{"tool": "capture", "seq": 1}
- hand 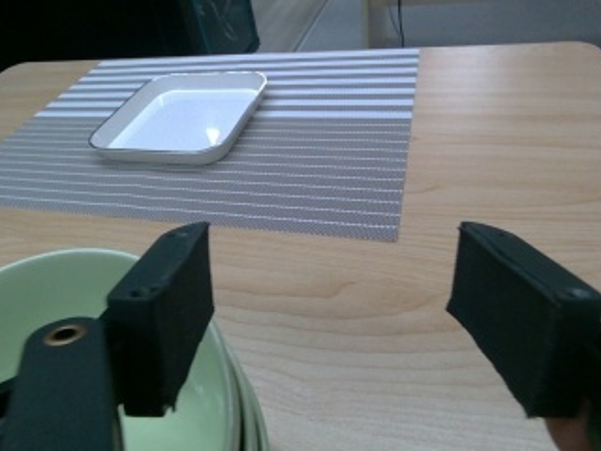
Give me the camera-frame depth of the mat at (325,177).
331 mm.
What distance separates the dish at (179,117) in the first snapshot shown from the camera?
434 mm.
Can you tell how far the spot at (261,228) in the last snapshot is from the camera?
300 mm.
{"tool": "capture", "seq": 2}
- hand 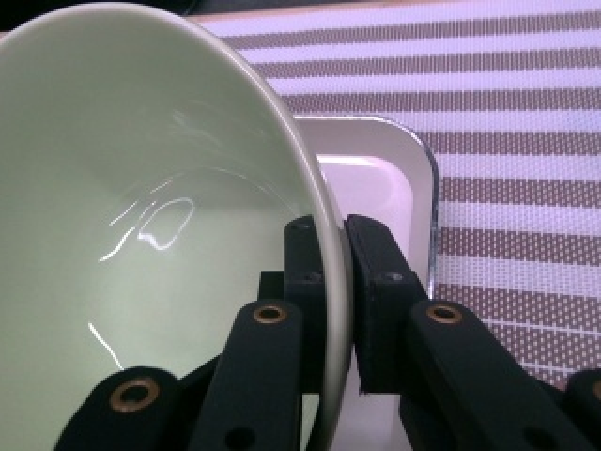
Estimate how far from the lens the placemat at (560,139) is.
165 mm.
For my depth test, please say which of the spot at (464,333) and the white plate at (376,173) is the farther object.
The white plate at (376,173).
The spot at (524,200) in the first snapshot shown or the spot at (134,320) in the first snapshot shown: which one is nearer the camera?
The spot at (134,320) in the first snapshot shown.
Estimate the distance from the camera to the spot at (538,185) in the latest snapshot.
159 mm.
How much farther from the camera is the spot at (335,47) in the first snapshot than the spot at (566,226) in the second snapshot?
1847 mm.
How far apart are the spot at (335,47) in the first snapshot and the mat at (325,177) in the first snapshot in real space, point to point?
1869 mm.
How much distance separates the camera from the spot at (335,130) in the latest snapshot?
175 mm.
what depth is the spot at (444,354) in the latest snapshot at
61 mm.
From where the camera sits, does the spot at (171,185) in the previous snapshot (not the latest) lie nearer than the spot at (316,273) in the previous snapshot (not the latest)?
No.
